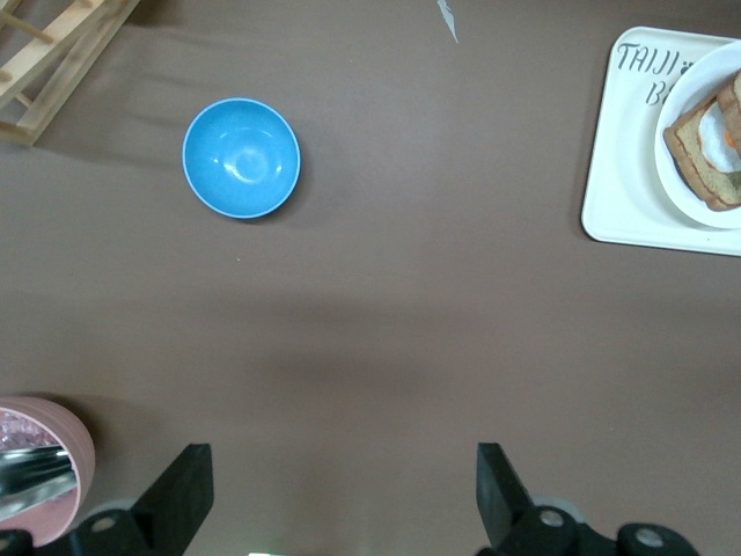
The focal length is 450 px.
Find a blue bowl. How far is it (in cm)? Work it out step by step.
Position in the image: (240, 147)
Edges: (241, 99), (241, 218)
Apparent size = 218 - 99 = 119 px
Physical size ≈ 13.7 cm
Depth = focal length · physical size / apparent size = 450 · 13.7 / 119 = 51.8 cm
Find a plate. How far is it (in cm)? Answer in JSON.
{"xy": [716, 66], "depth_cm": 54.2}
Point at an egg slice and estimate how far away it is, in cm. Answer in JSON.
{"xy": [719, 153], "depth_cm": 55.0}
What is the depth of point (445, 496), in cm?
65.9
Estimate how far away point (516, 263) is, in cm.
60.4
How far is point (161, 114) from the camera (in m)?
0.553
